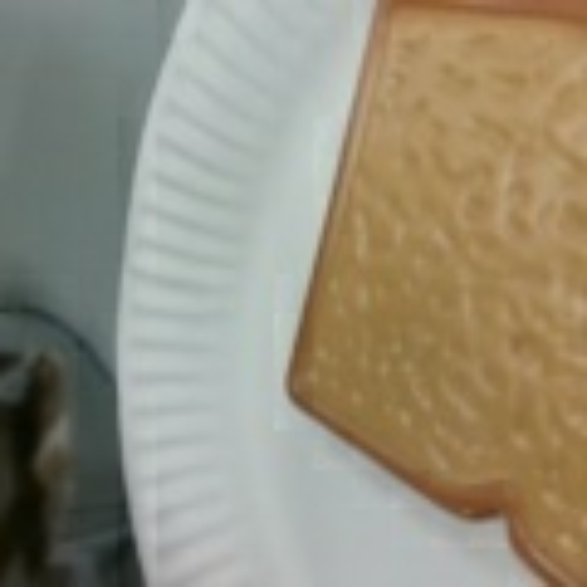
Depth reading at the spot at (163,154), in cm? Digits only.
=> 18.7
Can the camera see the toast right now? Return a boolean.
=> true
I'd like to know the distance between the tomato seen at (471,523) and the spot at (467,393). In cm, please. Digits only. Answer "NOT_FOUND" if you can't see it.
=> NOT_FOUND
